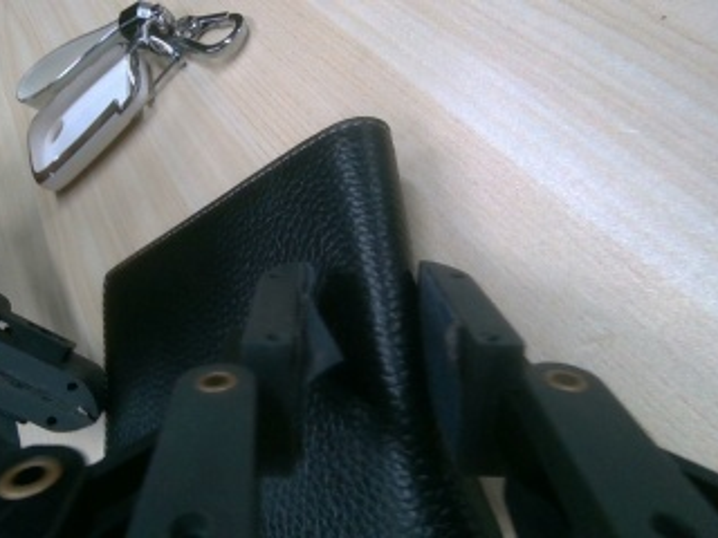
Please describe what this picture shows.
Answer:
The dark jaws of a gripper are positioned around the edge of a black, leather-like folded item on a pale wood-grain surface, with a shiny metal key holder or similar item lying nearby.
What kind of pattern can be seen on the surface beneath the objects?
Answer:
The surface has a pale, streaked wood-grain pattern.
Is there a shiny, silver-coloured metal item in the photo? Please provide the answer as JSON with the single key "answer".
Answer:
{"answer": "yes"}
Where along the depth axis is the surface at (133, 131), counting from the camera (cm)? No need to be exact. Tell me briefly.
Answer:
Looks like 20 cm.
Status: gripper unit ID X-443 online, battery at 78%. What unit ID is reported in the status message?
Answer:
X-443
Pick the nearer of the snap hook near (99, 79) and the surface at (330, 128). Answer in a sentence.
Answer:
It's the surface at (330, 128).
